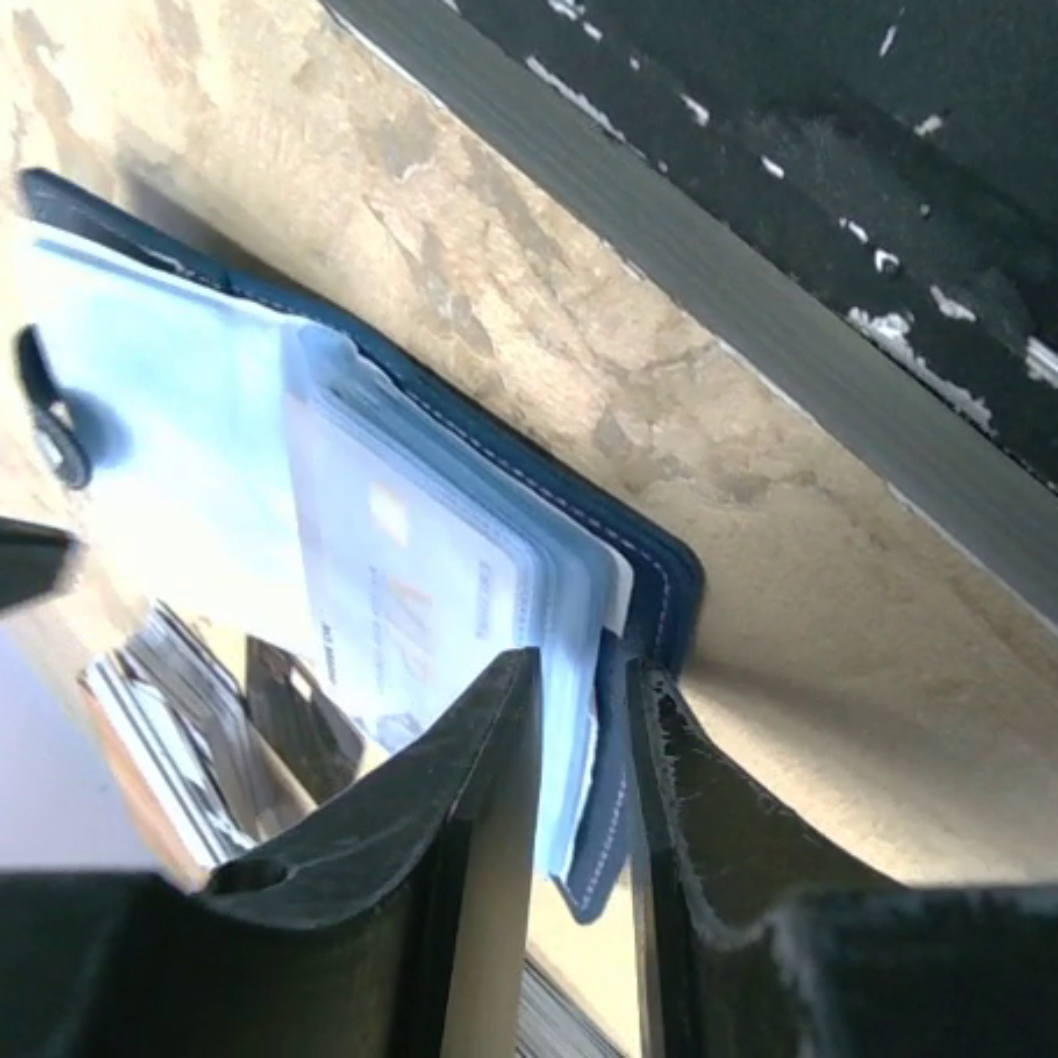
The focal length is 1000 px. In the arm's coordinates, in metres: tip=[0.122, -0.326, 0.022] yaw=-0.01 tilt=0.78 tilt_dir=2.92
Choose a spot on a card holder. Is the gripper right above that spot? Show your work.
Card holder: at (670, 580)
Where the gripper would land: (594, 661)
Gap right in the picture: about 0.009 m
Gap up in the picture: about 0.019 m
Picture right, in the arm's axes = (cos(yaw), sin(yaw)) = (cos(-0.01), sin(-0.01)) = (1.000, -0.010)
Picture up, in the arm's axes = (-sin(yaw), cos(yaw)) = (0.010, 1.000)
Move = gap right * picture right + gap up * picture up = 0.009 * (1.000, -0.010) + 0.019 * (0.010, 1.000) = (0.009, 0.019) m
New position = tip + move = (0.122, -0.326) + (0.009, 0.019) = (0.131, -0.307) m
Distance to move = sqrt(0.009^2 + 0.019^2) = 0.021 m
Lined up (within 0.02 m)? 0.021 >= 0.02, so no
